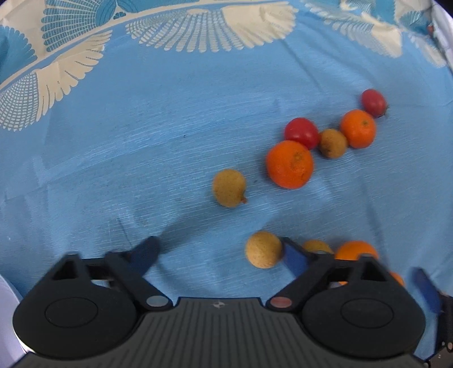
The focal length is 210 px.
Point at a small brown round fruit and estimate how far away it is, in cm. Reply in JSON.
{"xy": [228, 183], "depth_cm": 14.6}
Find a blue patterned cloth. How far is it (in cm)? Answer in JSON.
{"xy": [126, 102], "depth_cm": 19.0}
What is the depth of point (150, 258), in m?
0.126
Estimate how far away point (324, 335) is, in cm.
4.2
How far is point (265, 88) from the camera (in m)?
0.191
